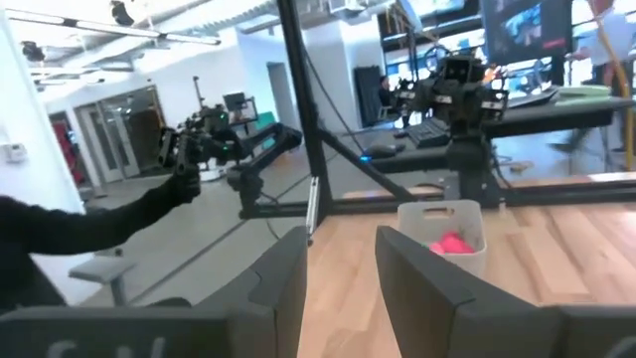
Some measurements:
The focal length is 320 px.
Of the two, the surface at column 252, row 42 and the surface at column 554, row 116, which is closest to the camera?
The surface at column 554, row 116.
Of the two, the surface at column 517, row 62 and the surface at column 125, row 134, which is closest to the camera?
The surface at column 517, row 62.
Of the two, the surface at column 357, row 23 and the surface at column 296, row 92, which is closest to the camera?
The surface at column 296, row 92.
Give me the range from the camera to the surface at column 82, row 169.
4.86 meters.
